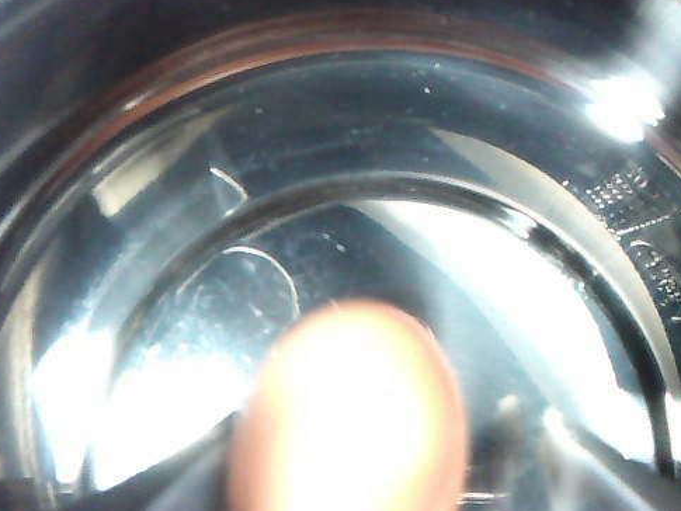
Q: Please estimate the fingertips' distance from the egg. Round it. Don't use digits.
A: three centimetres
